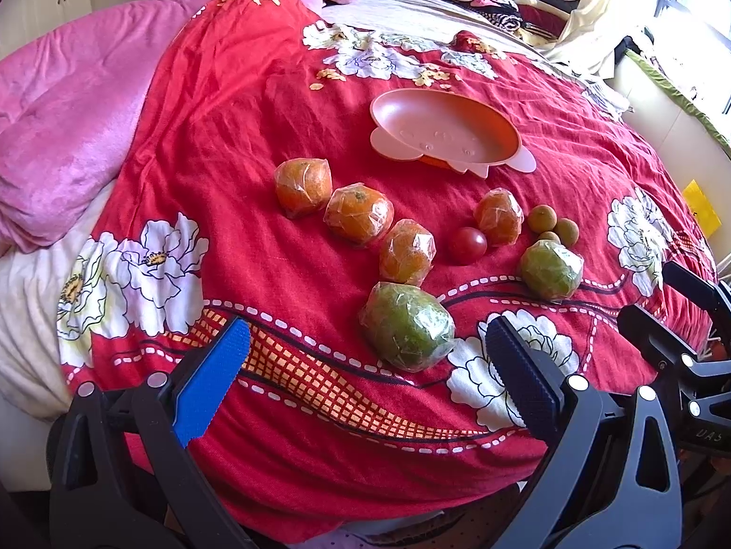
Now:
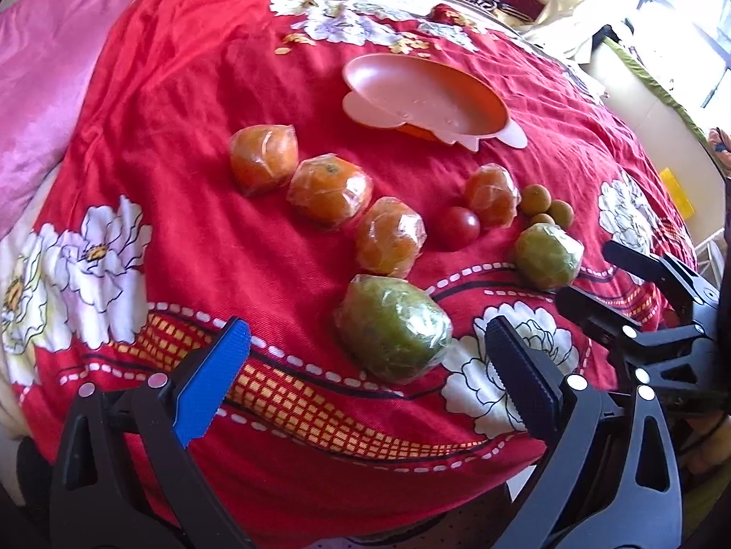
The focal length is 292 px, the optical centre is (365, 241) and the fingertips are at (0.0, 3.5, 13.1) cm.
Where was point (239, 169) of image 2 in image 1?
[283, 196]
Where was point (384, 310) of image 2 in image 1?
[396, 308]
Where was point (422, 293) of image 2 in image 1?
[432, 298]
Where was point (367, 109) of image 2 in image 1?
[391, 144]
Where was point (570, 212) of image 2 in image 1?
[575, 229]
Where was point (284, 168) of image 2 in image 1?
[321, 195]
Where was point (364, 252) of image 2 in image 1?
[385, 264]
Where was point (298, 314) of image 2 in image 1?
[330, 313]
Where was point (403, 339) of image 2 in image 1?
[411, 331]
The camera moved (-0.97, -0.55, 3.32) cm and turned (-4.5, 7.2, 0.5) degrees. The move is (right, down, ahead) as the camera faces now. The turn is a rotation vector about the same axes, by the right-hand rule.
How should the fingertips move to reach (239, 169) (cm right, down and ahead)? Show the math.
In image 1: (283, 196)
Lens distortion: small
With the camera's turn undone = (283, 196) rotated by (4.5, -7.2, -0.5) degrees = (240, 170)
Parallax in x = 240 − 239 = 1 px, too small to triangulate
Depth by eye ≈ 14.8 cm
Right of the camera ≈ -7.0 cm
Down from the camera ≈ -4.0 cm
Offset = (right, down, depth) − fingertips = (-7.0, -4.0, 14.8) − (0.0, 3.5, 13.1) = (-7.0, -7.5, 1.7) cm
Would the fingertips close on that exact spot? no
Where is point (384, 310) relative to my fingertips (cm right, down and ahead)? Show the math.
In image 1: (396, 308)
Lens distortion: small
With the camera's turn undone = (396, 308) rotated by (4.5, -7.2, -0.5) degrees = (359, 284)
Parallax in y = 284 − 310 = -26 px
Pixels from centre = 284 − 241 = 43 px
Depth = (focal length × move down − pixels from centre × move ahead) / parallax = (292 × (-0.55) − 43 × 3.32) / (-26) = (-160.6 − 142.76) / (-26) = -303.36 / (-26) = 11.7 cm
Right of the camera = (x − centre x) × depth / focal length = (384 − 365) × 11.7 / 292 = 0.8 cm
Down from the camera = (y − centre y) × depth / focal length = (310 − 241) × 11.7 / 292 = 2.8 cm
Offset = (right, down, depth) − fingertips = (0.8, 2.8, 11.7) − (0.0, 3.5, 13.1) = (0.8, -0.7, -1.4) cm
Would the fingertips close on that exact spot? maybe
